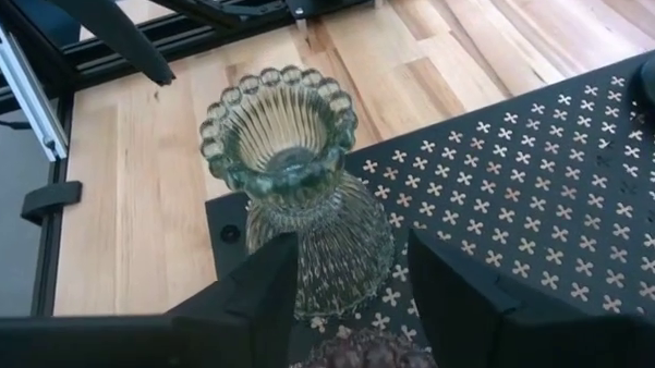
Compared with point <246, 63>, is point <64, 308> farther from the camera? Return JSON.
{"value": false}

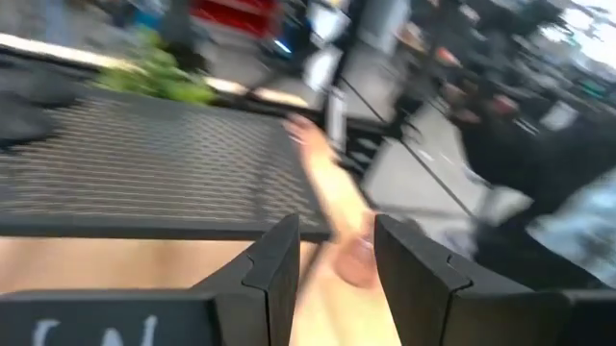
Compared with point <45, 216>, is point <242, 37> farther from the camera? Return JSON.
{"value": true}

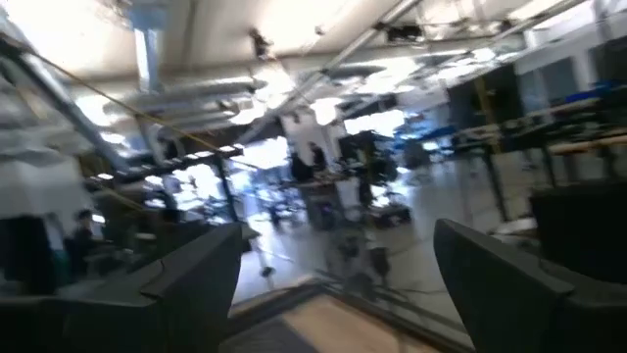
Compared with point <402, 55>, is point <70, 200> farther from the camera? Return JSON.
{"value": false}

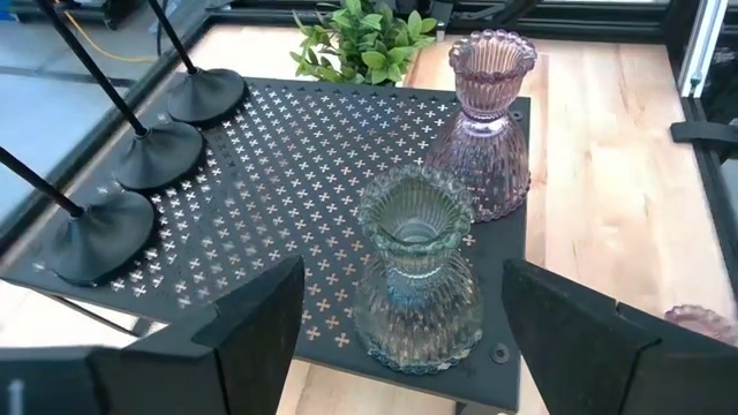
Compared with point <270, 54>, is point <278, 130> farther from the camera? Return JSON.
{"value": false}

